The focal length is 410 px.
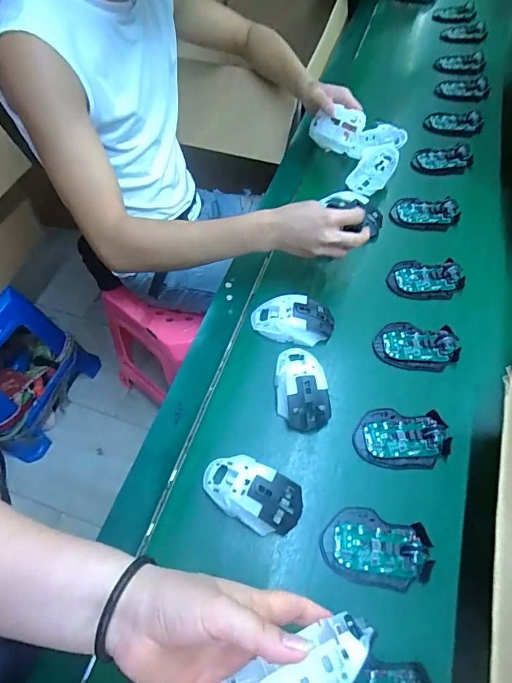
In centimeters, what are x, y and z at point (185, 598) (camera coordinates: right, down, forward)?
(-4.2, 15.5, 24.8)

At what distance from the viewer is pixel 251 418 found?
536mm

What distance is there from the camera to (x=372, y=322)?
59.9 cm

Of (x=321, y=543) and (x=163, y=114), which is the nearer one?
(x=321, y=543)

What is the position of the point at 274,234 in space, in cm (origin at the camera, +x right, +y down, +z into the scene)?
(2.5, -14.1, 54.5)

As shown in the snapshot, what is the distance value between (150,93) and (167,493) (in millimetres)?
632

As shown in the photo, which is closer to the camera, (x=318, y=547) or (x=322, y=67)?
(x=318, y=547)

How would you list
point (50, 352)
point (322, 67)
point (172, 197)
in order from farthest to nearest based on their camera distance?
point (50, 352)
point (322, 67)
point (172, 197)

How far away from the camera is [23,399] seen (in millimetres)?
1175

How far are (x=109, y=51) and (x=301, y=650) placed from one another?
0.788 metres

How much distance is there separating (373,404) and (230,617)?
0.354 m

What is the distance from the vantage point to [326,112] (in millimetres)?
684

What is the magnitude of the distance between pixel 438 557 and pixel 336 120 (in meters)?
0.643

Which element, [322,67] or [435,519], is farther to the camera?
[322,67]

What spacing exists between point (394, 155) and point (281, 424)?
1.799ft

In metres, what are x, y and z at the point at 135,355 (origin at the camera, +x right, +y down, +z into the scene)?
(-0.387, 0.045, 1.320)

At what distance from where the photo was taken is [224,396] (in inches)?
21.78

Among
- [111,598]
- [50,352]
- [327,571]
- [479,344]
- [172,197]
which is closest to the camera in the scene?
[111,598]

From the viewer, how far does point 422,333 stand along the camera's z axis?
0.592m

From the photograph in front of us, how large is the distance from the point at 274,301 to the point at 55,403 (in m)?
0.959

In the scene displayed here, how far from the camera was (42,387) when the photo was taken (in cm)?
120.3

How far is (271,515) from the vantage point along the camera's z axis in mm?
449

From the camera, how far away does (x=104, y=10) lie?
58.6 cm
